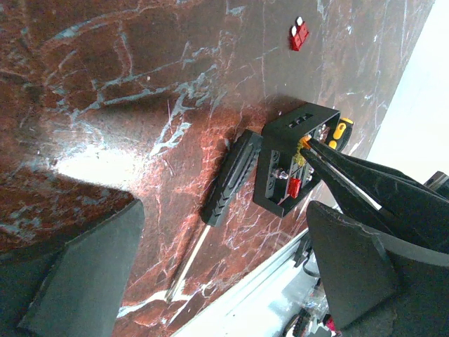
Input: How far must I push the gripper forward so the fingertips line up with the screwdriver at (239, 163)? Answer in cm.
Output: 4.2
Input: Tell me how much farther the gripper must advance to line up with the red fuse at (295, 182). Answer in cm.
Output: 6.6
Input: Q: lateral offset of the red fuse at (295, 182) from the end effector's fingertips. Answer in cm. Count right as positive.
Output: 6.9
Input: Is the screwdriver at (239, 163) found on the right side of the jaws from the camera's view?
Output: yes
